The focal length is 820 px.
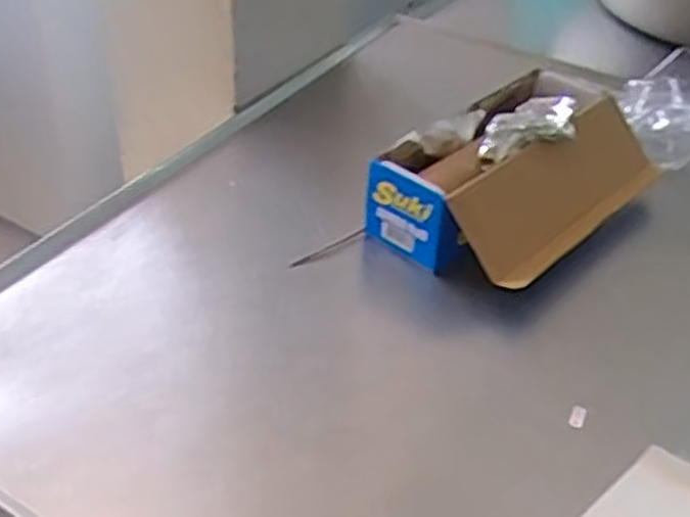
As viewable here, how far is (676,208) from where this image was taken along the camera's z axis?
1.122 meters

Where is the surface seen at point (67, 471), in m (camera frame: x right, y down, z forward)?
(-0.237, 0.182, 0.695)

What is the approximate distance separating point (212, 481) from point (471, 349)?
361 millimetres

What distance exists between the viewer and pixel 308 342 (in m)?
0.847

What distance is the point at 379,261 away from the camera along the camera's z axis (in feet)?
3.134

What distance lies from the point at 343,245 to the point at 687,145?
20.11 inches

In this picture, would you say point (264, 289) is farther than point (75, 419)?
Yes

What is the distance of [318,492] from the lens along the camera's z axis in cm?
70.2

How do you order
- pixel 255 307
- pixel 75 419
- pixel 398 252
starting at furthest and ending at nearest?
pixel 398 252
pixel 255 307
pixel 75 419

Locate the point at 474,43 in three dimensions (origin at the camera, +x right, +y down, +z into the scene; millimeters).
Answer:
(255, -423, 1608)

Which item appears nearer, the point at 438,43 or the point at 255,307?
the point at 255,307

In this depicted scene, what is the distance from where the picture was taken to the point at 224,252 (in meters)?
0.916

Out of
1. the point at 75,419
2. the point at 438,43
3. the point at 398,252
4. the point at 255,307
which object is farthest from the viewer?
the point at 438,43

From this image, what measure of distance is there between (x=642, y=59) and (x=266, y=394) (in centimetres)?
120.8

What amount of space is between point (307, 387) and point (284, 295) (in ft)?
0.435

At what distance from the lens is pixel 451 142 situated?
100.4cm

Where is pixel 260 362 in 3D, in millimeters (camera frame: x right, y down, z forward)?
(-83, 102, 801)

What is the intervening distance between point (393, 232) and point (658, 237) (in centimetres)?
41.8

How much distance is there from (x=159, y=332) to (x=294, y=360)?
0.140m

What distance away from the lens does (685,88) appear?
1.268 metres

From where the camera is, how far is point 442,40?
1534 mm

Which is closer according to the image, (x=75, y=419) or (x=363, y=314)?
(x=75, y=419)

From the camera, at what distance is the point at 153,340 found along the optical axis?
0.819m
